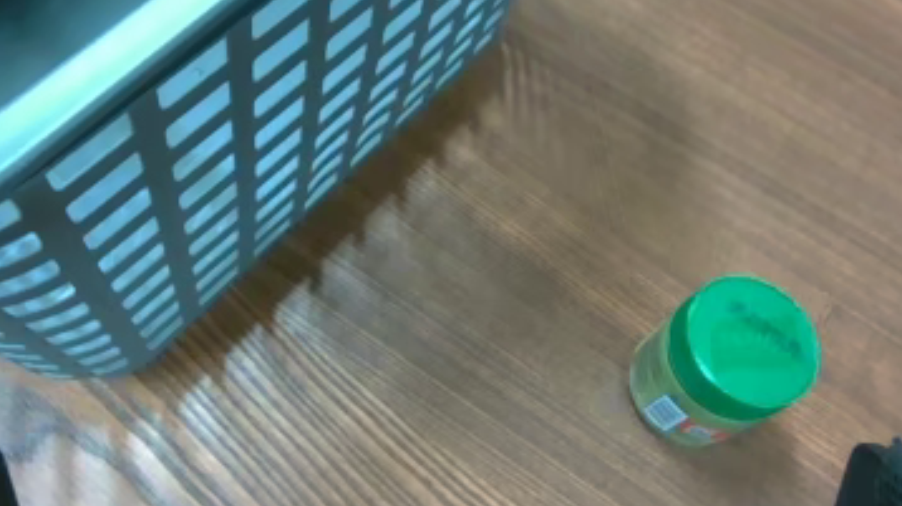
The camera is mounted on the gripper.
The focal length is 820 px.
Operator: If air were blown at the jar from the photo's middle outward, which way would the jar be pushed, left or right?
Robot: Right.
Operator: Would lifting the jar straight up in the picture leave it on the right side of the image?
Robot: Yes.
